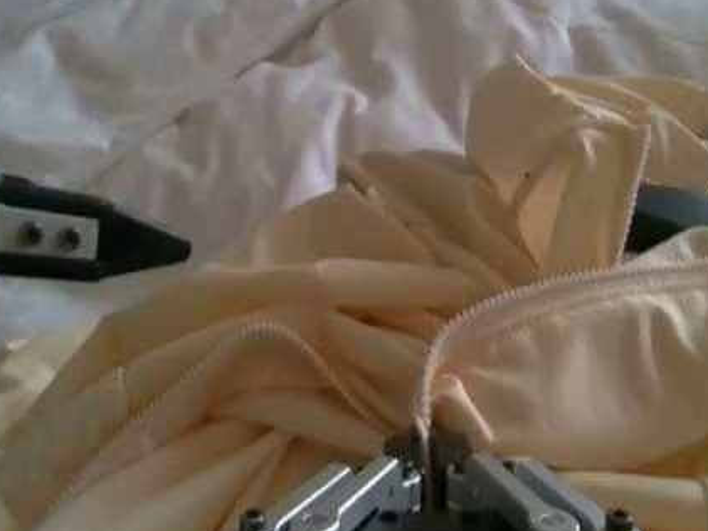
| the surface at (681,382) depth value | 222 mm |
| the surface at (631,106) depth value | 408 mm |
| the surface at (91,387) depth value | 293 mm |
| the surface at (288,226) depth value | 385 mm |
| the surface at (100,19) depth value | 619 mm |
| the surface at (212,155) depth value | 502 mm |
